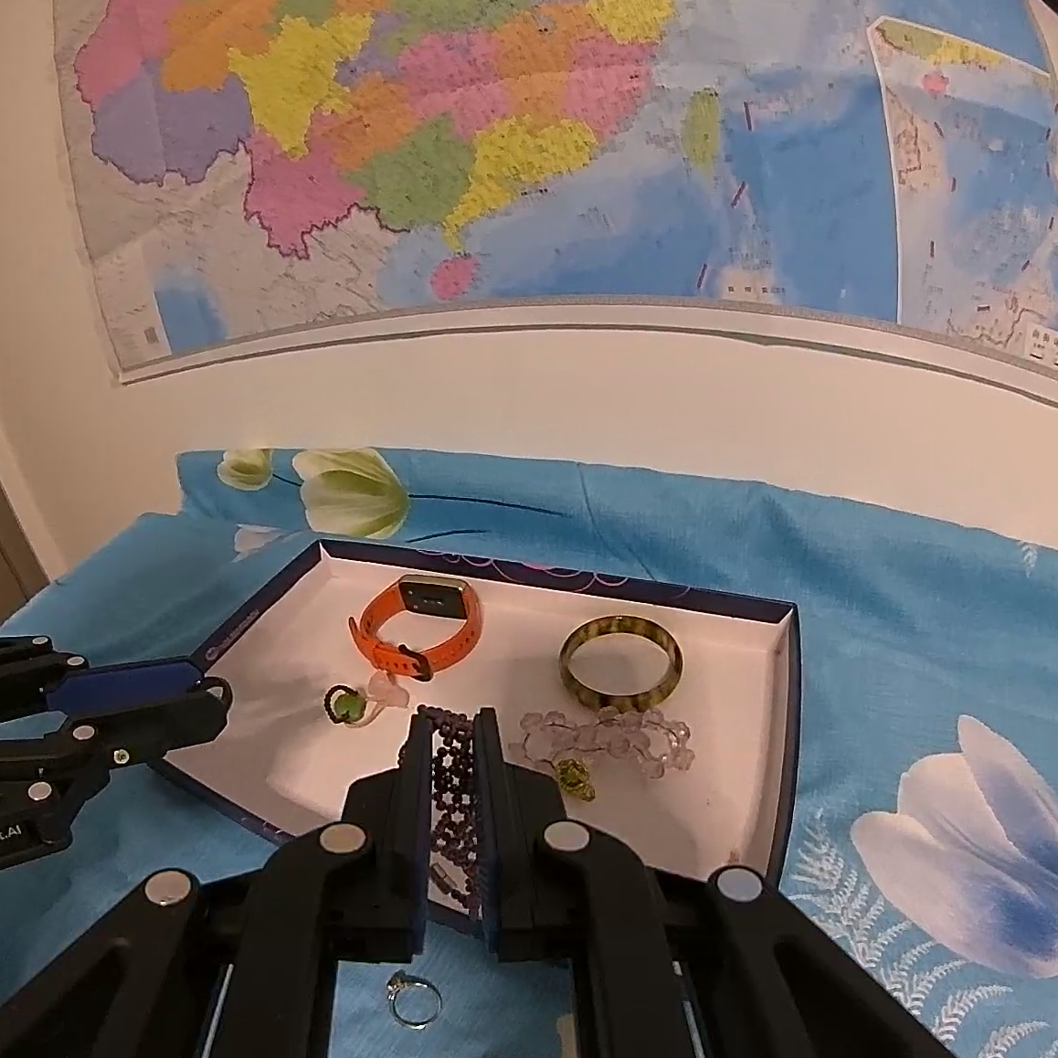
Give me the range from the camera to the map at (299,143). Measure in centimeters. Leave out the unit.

30.7

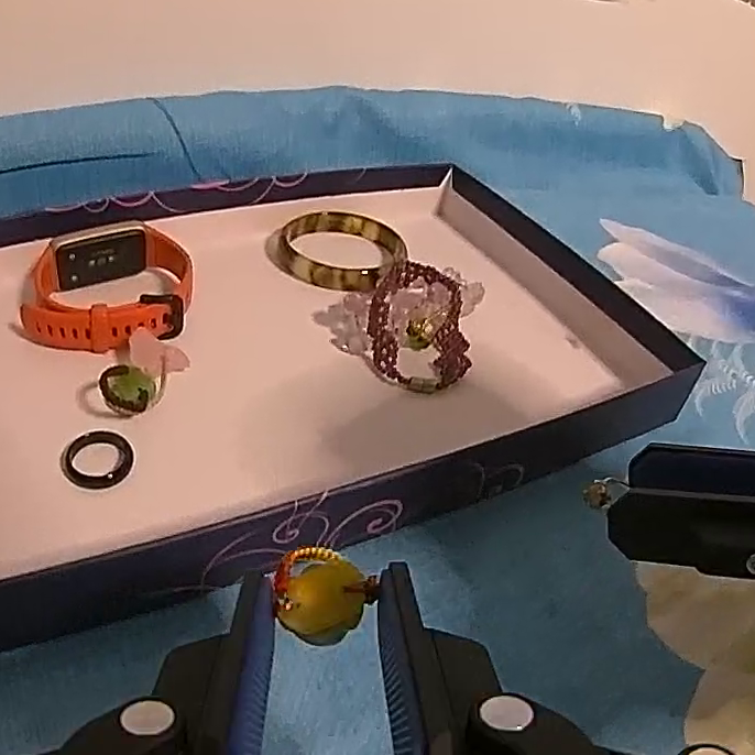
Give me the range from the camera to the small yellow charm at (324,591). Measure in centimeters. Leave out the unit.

12.4

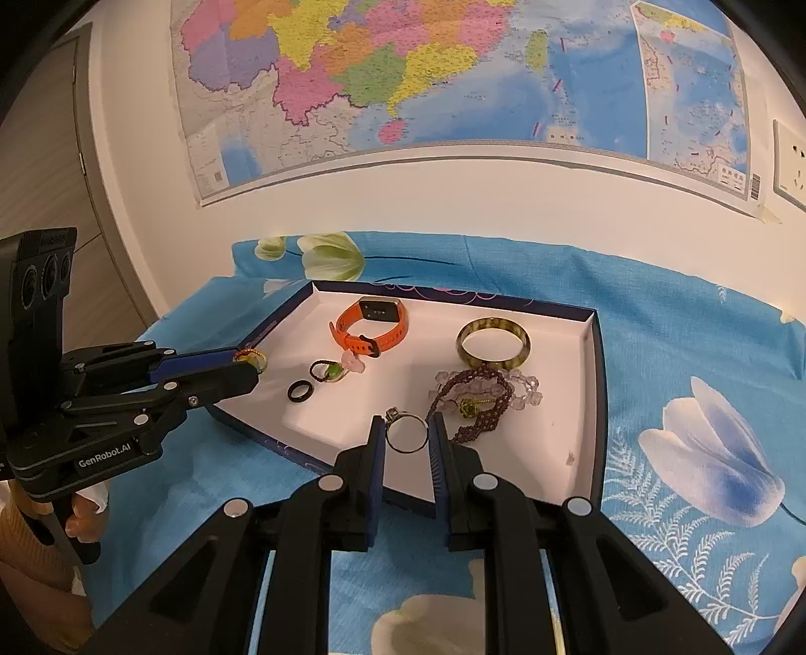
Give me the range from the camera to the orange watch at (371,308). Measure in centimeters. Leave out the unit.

29.7

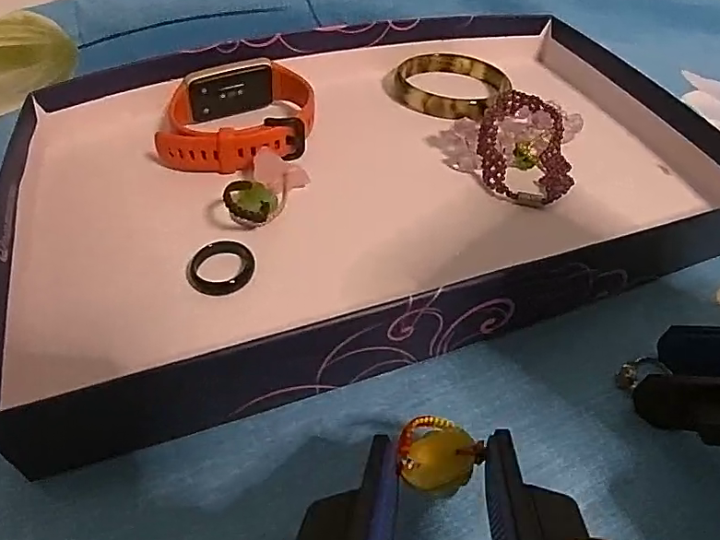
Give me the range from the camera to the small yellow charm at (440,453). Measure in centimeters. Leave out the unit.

12.4

